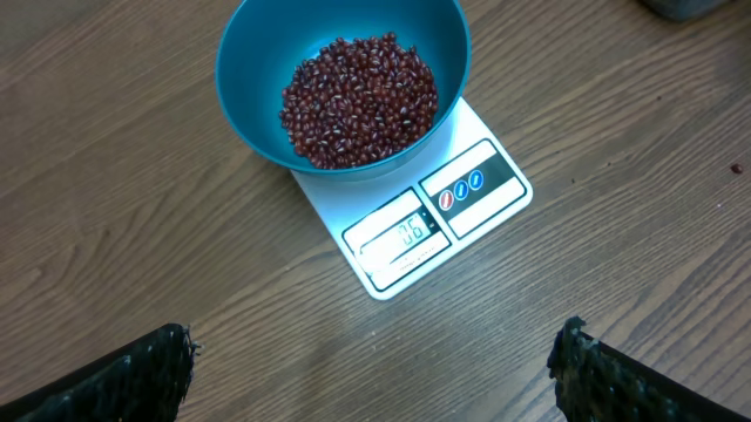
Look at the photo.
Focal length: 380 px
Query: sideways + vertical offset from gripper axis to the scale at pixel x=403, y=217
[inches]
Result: 0.8 in to the right, then 2.5 in down.
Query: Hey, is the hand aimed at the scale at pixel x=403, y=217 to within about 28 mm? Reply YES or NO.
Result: NO.
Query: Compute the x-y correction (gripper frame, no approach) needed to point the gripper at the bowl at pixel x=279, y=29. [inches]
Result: 3.0 in to the left, then 2.7 in up.
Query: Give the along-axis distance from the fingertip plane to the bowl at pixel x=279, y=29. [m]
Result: 0.256 m.
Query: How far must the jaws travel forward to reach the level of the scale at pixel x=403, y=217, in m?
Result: 0.196 m.
